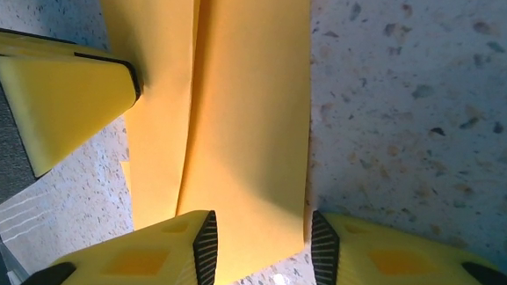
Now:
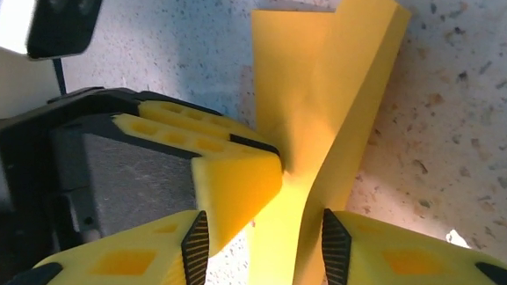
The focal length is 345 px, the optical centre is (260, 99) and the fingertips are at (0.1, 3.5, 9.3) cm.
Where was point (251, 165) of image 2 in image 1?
[84, 71]
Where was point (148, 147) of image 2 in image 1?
out of view
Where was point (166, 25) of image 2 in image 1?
out of view
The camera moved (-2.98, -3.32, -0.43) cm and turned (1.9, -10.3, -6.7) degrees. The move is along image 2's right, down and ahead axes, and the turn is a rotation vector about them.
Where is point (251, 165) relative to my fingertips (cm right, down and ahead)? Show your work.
Match in image 1: (84, 71)
Lens distortion: small
Corrected for the turn = (84, 71) rotated by (-1.9, 10.3, 6.7) degrees = (160, 69)
Parallax in y = 69 − 165 = -96 px
Pixels from centre = 69 − 99 = -30 px
Depth = (focal length × move down − pixels from centre × move ahead) ÷ parallax = (345 × (-3.32) − (-30) × (-0.43)) ÷ (-96) = (-1145.4 − 12.9) ÷ (-96) = -1158.3 ÷ (-96) = 12.1 cm
Right of the camera = (x − centre x) × depth ÷ focal length = (251 − 260) × 12.1 ÷ 345 = -0.3 cm
Down from the camera = (y − centre y) × depth ÷ focal length = (165 − 99) × 12.1 ÷ 345 = 2.3 cm
From the fingertips = (right, down, depth) − fingertips = (-0.3, 2.3, 12.1) − (0.1, 3.5, 9.3) = (-0.4, -1.2, 2.8) cm
Between the fingers? no
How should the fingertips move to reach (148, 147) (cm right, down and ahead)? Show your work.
Match in image 1: out of view, so can't triangulate
Depth by eye ≈ 10.5 cm
Right of the camera = (x − centre x) × depth ÷ focal length = (148 − 260) × 10.5 ÷ 345 = -3.4 cm
Down from the camera = (y − centre y) × depth ÷ focal length = (147 − 99) × 10.5 ÷ 345 = 1.5 cm
From the fingertips = (right, down, depth) − fingertips = (-3.4, 1.5, 10.5) − (0.1, 3.5, 9.3) = (-3.5, -2.0, 1.2) cm
Between the fingers? no
